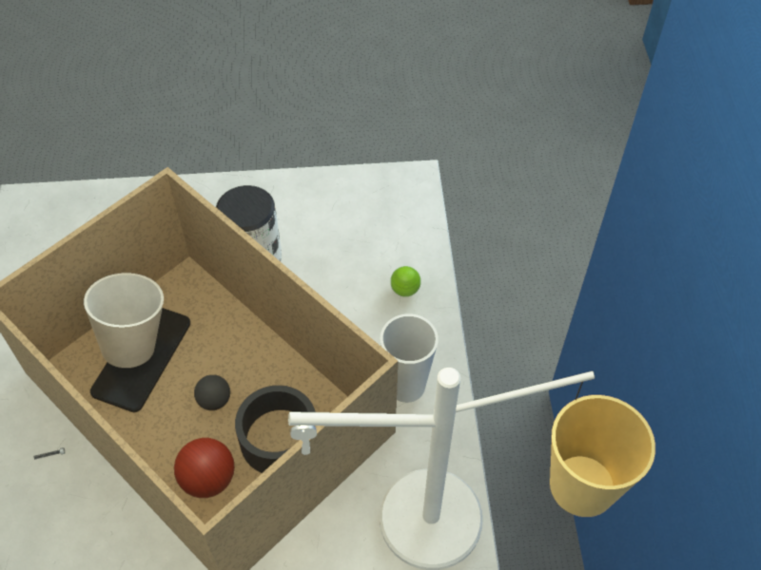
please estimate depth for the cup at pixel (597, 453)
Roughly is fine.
914 mm.
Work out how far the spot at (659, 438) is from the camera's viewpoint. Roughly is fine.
1327 mm.
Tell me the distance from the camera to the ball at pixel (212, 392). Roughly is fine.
1108 mm.
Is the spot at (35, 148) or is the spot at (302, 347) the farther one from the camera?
The spot at (35, 148).
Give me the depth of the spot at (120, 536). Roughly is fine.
1054 mm.
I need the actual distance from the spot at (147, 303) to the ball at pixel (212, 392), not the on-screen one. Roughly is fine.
144 mm.
